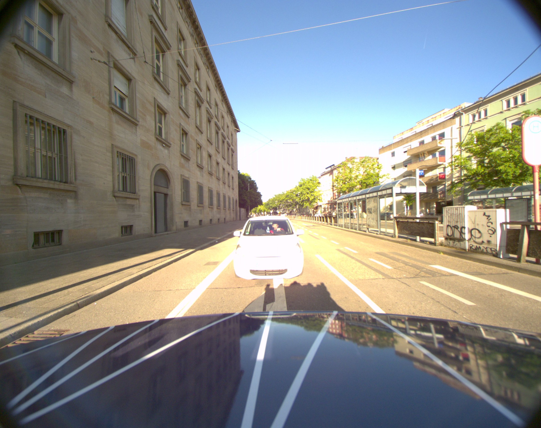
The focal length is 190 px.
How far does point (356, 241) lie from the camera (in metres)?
10.2

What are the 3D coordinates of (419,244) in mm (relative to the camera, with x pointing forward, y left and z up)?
(8088, -6292, -1214)

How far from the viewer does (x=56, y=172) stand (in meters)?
6.60

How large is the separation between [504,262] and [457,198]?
106ft

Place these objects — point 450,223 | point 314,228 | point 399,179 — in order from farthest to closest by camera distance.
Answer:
point 399,179
point 314,228
point 450,223

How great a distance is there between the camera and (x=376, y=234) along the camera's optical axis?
1196 centimetres

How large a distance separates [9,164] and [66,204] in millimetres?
1817

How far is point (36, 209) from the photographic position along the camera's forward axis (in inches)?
236

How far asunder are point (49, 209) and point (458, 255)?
1356cm

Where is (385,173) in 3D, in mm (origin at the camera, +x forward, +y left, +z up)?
(41523, -24952, 9362)

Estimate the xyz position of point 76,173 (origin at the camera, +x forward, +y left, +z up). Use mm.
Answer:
(7274, 7470, 1627)

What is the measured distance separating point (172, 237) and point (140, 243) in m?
2.71

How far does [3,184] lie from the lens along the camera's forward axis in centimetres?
527

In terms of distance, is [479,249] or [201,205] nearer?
[479,249]

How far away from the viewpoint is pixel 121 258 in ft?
23.0

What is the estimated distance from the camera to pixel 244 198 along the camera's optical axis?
1999 inches

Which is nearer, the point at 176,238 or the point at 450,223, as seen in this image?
the point at 450,223

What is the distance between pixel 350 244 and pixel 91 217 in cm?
1153

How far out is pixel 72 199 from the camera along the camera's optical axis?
705 cm

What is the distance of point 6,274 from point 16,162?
10.4 feet

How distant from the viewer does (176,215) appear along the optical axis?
1459cm

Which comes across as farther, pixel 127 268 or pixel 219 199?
pixel 219 199

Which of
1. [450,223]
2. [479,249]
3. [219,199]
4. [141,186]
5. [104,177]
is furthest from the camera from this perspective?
[219,199]
